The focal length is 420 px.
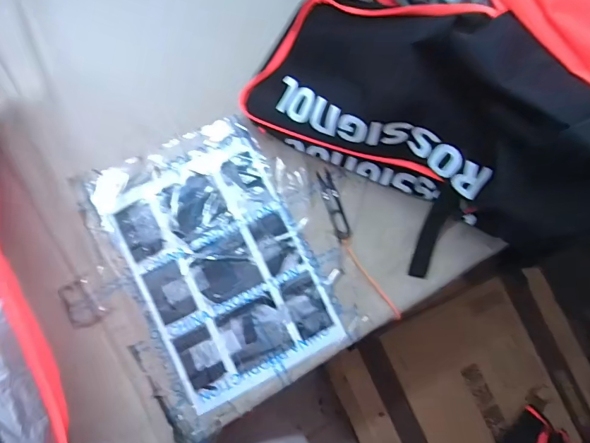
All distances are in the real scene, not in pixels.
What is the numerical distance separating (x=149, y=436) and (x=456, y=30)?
552 millimetres

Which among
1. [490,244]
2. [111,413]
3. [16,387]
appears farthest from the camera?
[490,244]

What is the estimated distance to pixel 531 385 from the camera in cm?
116.7

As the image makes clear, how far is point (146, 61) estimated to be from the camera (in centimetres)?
58.6

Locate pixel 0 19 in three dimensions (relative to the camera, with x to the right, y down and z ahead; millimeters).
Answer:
(-385, -264, 544)

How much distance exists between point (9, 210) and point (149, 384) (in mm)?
276

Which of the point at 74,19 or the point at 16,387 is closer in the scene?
the point at 16,387

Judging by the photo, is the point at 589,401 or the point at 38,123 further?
the point at 589,401

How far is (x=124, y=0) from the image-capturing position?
587mm

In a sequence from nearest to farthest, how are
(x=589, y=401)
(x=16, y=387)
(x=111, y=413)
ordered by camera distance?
(x=16, y=387)
(x=111, y=413)
(x=589, y=401)

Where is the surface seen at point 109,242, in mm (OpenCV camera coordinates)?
(-237, 27, 533)

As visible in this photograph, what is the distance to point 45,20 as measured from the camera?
55.7cm

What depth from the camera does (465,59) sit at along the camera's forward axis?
389 mm

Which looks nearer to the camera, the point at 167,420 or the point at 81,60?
the point at 167,420

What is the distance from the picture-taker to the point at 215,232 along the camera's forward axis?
1.803 feet

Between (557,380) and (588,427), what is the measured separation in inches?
5.76

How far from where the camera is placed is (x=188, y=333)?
0.53 meters

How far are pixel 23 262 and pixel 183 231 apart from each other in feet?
0.64

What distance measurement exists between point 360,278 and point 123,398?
1.079 ft

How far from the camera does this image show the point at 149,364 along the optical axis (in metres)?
0.52

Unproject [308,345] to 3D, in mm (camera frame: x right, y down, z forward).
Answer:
(18, 158, 536)

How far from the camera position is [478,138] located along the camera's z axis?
42.0cm

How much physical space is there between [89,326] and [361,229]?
0.37m
